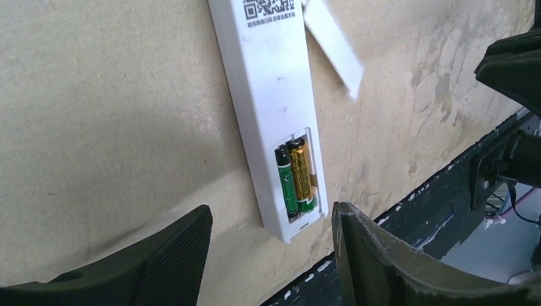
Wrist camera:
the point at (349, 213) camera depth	13.1 cm
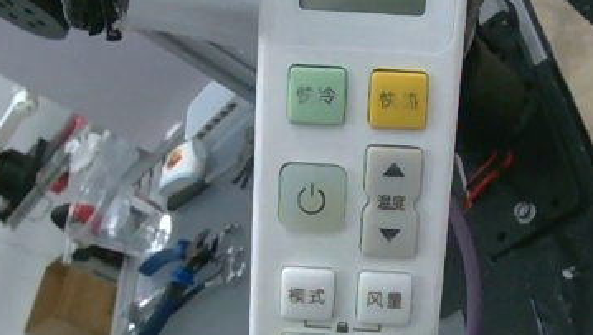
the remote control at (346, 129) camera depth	12.4 cm
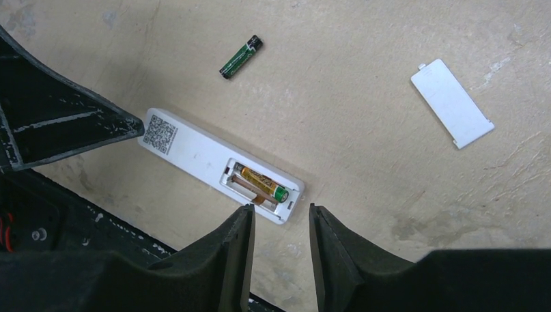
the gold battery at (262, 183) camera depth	22.6 cm
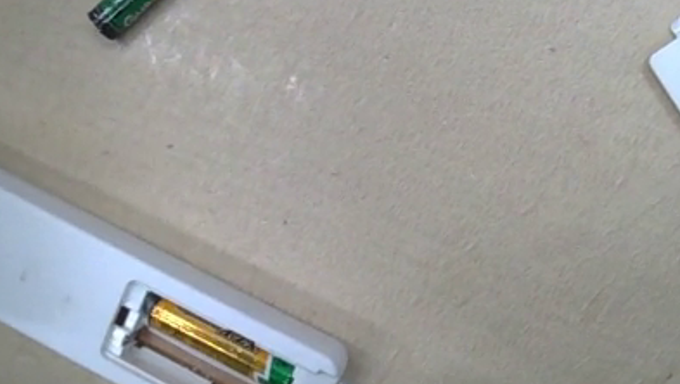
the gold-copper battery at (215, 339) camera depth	19.8 cm
